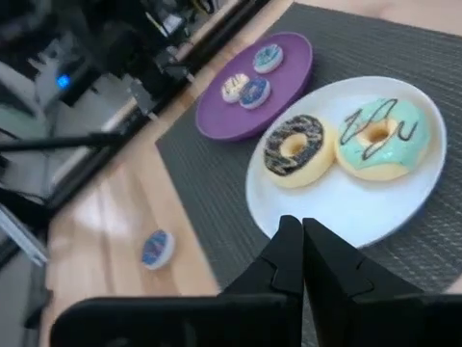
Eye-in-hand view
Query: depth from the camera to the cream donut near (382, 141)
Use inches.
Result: about 10.5 in
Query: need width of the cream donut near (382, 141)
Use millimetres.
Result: about 76 mm
